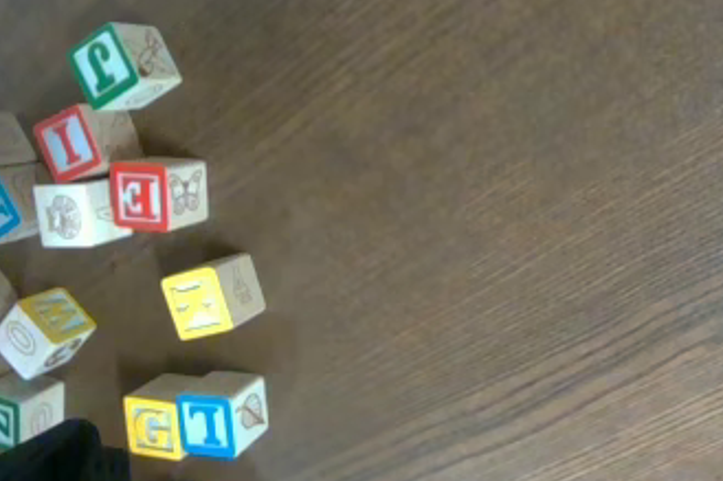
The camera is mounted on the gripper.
What's the actual width across the green-faced cube located at (121, 62) (inches)? Leave out the unit.
1.6

